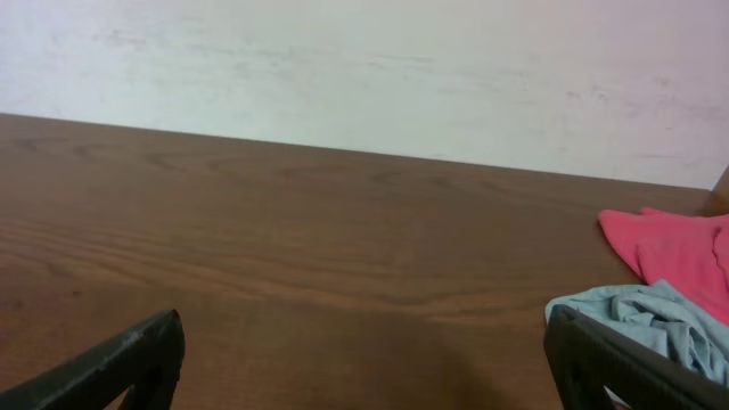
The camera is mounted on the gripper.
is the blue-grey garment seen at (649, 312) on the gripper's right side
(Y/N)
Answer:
Y.
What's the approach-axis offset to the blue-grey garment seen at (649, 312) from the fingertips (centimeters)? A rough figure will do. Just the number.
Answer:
16
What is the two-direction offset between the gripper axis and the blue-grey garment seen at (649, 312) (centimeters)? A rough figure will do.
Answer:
right 23 / down 13
